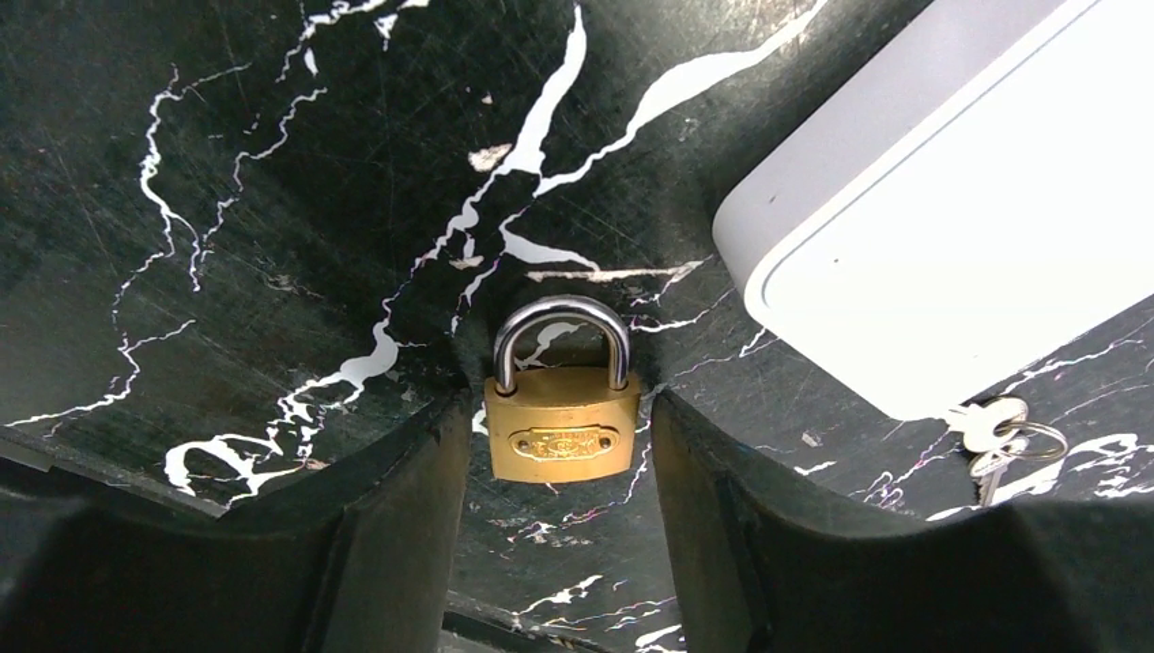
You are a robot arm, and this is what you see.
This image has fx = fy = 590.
<question>If a robot cleared objects in order of distance from the camera, farthest first, would the key located at column 987, row 468 be cleared before the steel shackle?</question>
<answer>yes</answer>
<question>Would the key located at column 987, row 468 have to move rightward in the image to sit directly above or below the steel shackle?</question>
<answer>no</answer>
<question>Pushing the steel shackle away from the key located at column 987, row 468: left or right, camera view?</question>
<answer>left</answer>
<question>If a depth image from this camera shows near things brighter, would the steel shackle appear darker than the key located at column 987, row 468?</question>
<answer>no</answer>
